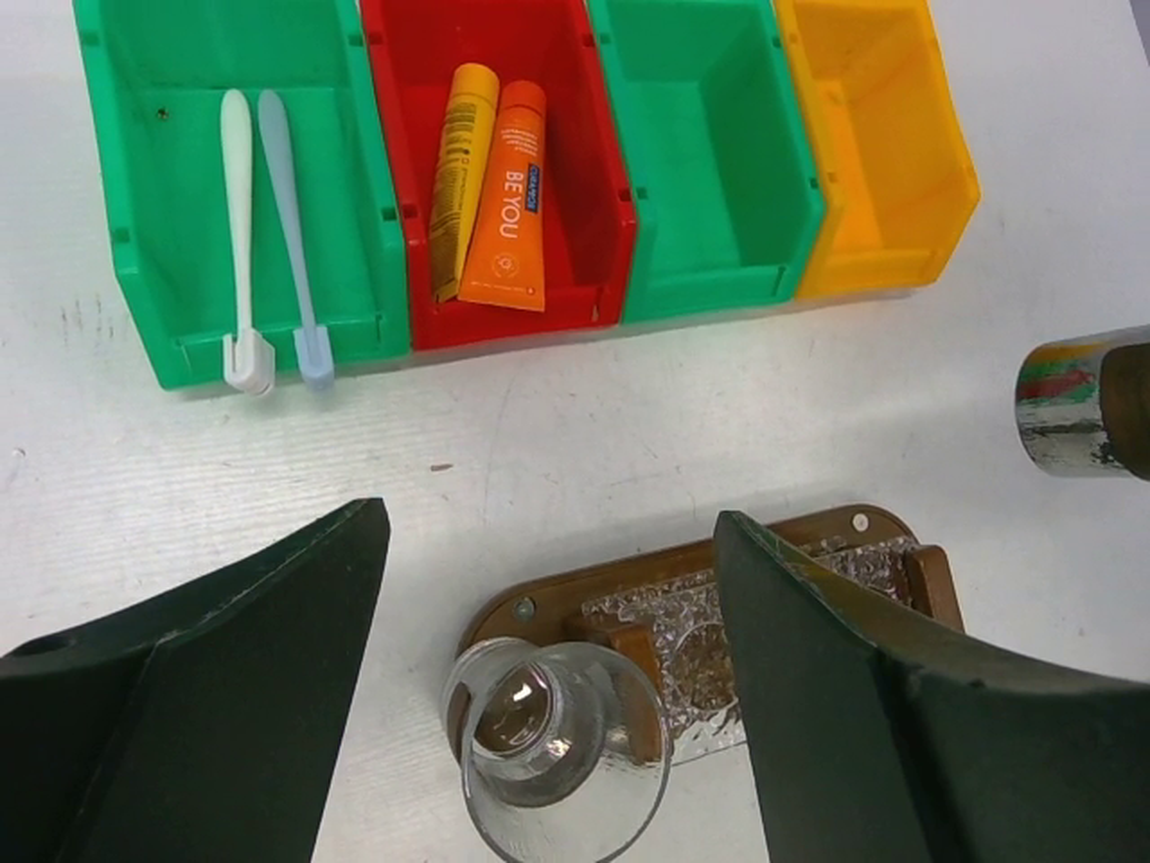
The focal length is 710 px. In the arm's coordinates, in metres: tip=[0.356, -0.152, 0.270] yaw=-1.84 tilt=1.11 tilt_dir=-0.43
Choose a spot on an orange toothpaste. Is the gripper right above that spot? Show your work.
Orange toothpaste: at (505, 259)
Going straight down, the gripper lands at: (421, 555)
Gap right in the picture ≈ 0.031 m
Gap up in the picture ≈ 0.156 m
Picture right, in the arm's axes = (cos(yaw), sin(yaw)) = (cos(-1.84), sin(-1.84)) = (-0.266, -0.964)
Picture up, in the arm's axes = (-sin(yaw), cos(yaw)) = (0.964, -0.266)
Move = gap right · picture right + gap up · picture up = 0.031 · (-0.266, -0.964) + 0.156 · (0.964, -0.266) = (0.142, -0.071) m
Goal = tip + move = (0.356, -0.152) + (0.142, -0.071) = (0.498, -0.223) m
Distance to move = √(0.142² + (-0.071)²) = 0.159 m
Lined up (within 0.02 m)? 0.159 ≥ 0.02, so no
